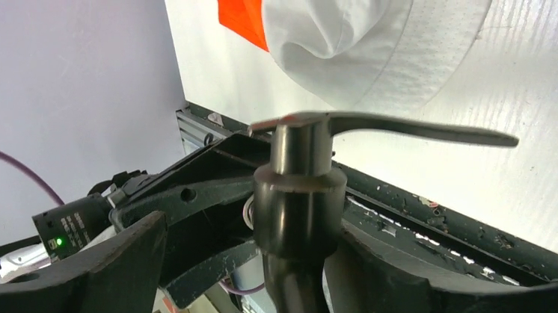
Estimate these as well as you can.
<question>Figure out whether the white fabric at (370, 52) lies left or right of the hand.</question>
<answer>right</answer>
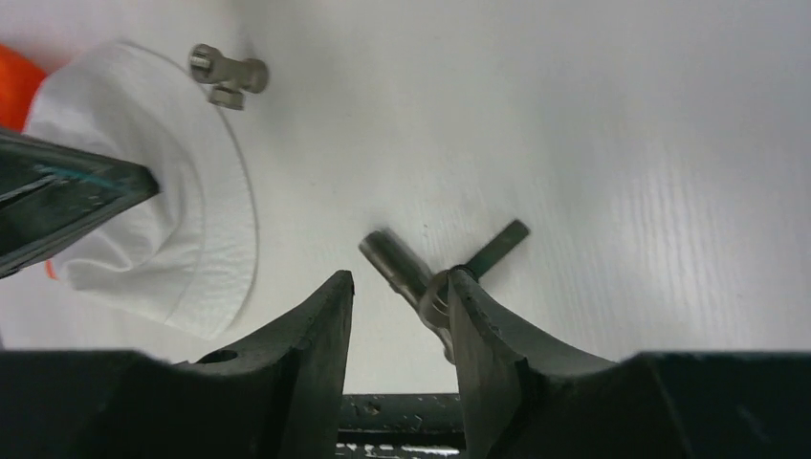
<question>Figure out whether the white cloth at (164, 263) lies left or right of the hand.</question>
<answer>left</answer>
